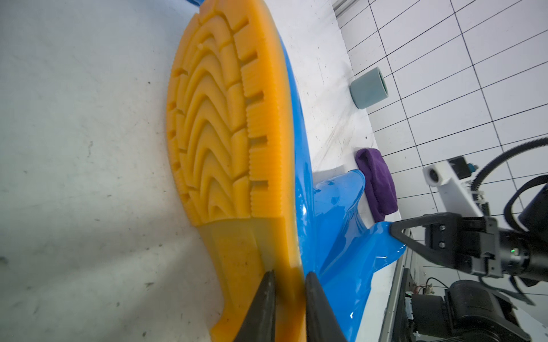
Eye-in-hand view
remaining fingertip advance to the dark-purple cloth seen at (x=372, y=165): 27.4 cm
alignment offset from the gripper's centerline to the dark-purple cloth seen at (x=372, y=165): 18.3 cm to the right; 7.1 cm down
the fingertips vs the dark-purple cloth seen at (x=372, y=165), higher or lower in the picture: lower
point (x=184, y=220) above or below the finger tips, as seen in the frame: above
